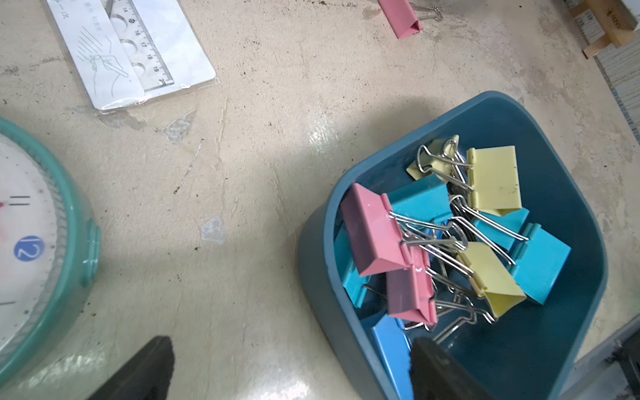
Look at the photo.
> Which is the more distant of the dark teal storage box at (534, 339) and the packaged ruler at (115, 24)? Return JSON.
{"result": "dark teal storage box"}
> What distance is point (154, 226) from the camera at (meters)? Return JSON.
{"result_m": 0.153}
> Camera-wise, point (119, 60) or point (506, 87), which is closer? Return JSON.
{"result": "point (119, 60)"}
